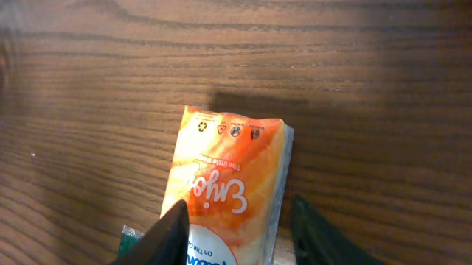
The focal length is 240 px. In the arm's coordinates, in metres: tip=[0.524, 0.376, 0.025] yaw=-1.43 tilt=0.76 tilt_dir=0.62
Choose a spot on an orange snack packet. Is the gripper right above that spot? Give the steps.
Orange snack packet: pixel (231, 159)
Where the gripper would land: (233, 219)
Error right in the picture ≈ 0.000 m
Error up in the picture ≈ 0.023 m
Picture right, in the arm's axes = (cos(yaw), sin(yaw)) = (cos(-1.43), sin(-1.43)) = (0.140, -0.990)
Picture up, in the arm's axes = (-sin(yaw), cos(yaw)) = (0.990, 0.140)
Move = error right * picture right + error up * picture up = 0.000 * (0.140, -0.990) + 0.023 * (0.990, 0.140) = (0.023, 0.003) m
Target = tip + move = (0.524, 0.376) + (0.023, 0.003) = (0.547, 0.379) m
Distance to move = sqrt(0.023^2 + 0.003^2) = 0.023 m
Lined up (within 0.02 m)? 0.023 >= 0.02, so no
